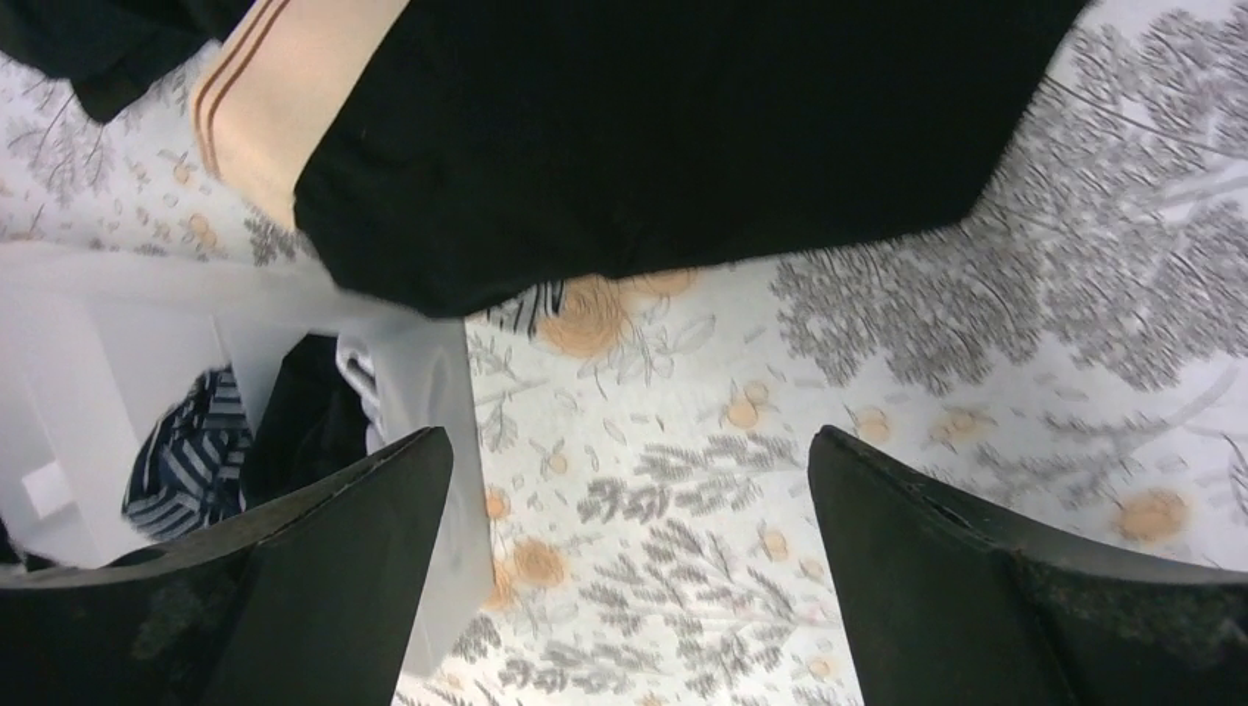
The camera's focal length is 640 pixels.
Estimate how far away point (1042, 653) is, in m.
0.06
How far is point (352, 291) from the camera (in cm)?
19.6
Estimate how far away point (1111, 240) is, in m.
0.18
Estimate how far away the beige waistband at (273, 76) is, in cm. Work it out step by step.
True span: about 3.5 cm
Opposite edges: (222, 50), (339, 110)
Span in pixels = sqrt((339 - 222)^2 + (110 - 50)^2) = 131 px
Distance = focal length * true span / span in pixels = 640 * 3.5 / 131 = 17.1 cm
